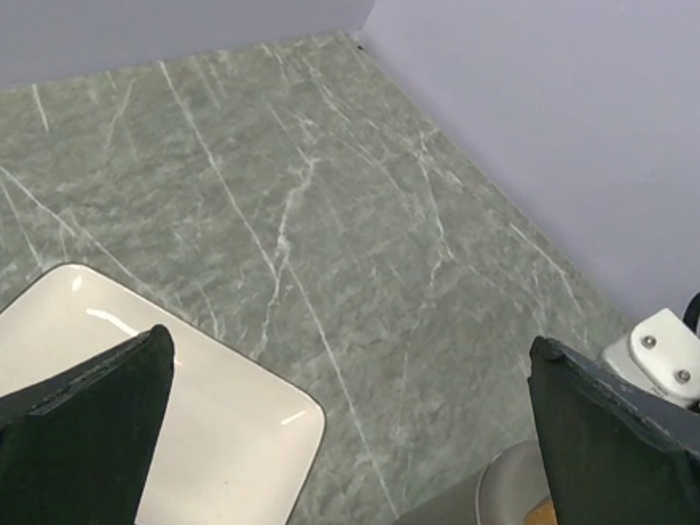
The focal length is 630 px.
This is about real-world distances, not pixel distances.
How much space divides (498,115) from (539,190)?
0.407ft

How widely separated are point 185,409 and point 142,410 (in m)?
0.370

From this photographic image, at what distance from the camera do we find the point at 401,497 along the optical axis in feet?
1.742

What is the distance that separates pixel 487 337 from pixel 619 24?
419 millimetres

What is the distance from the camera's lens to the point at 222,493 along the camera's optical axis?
1.504 ft

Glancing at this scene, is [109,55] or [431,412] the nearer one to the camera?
[431,412]

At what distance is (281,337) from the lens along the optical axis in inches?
22.67

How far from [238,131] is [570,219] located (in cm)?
48.2

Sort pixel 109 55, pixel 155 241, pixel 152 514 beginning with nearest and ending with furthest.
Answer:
pixel 152 514 < pixel 155 241 < pixel 109 55

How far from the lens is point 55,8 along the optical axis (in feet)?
1.929

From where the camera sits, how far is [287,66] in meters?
0.837

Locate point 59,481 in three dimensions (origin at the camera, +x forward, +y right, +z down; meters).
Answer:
(0.099, -0.046, 0.034)

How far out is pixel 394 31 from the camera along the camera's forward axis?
956 mm

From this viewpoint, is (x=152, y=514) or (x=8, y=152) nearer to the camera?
(x=152, y=514)

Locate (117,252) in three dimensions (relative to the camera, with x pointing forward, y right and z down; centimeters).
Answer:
(55.6, -20.4, -0.8)

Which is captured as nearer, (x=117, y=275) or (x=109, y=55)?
(x=117, y=275)

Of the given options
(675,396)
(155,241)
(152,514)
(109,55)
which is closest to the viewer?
(675,396)

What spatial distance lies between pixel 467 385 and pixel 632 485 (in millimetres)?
564

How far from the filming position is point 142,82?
0.698 metres

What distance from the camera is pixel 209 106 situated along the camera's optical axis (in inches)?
28.40

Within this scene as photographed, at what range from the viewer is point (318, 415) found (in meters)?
0.510

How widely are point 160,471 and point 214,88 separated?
46.2 centimetres

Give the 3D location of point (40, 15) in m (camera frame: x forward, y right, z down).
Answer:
(0.582, -0.283, -0.226)
